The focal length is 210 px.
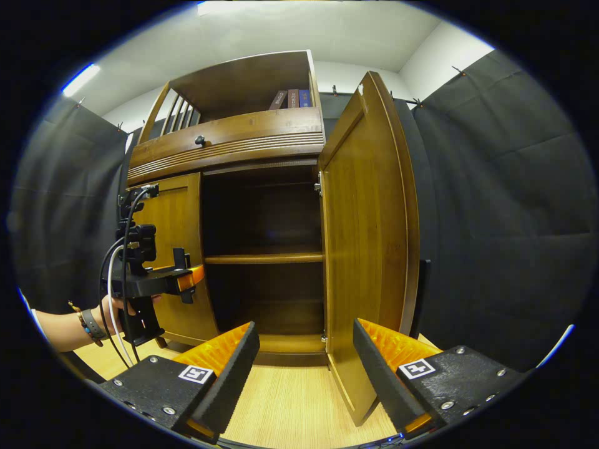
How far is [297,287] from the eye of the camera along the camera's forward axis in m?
0.770

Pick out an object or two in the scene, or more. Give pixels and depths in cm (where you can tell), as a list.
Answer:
- shoe cabinet [231,140]: 38.4 cm
- wooden floor [294,405]

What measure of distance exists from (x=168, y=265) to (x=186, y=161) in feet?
0.905

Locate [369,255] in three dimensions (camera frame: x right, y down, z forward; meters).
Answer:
(0.061, 0.031, 0.166)

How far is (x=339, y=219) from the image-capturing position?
0.880ft

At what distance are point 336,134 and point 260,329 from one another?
23.93 inches

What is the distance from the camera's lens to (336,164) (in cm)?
25.8

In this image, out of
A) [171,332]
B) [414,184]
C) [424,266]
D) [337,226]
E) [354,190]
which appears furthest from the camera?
[171,332]

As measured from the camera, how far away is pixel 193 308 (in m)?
0.384

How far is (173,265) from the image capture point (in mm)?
352

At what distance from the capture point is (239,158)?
1.244ft

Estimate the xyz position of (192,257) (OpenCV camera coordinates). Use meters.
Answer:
(-0.234, 0.080, 0.386)

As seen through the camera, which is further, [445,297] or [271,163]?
[445,297]

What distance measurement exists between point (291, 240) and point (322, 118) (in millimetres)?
487

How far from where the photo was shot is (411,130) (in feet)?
2.893

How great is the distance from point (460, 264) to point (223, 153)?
3.666 ft

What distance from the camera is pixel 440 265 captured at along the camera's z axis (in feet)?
2.745

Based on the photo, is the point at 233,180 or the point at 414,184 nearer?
the point at 414,184
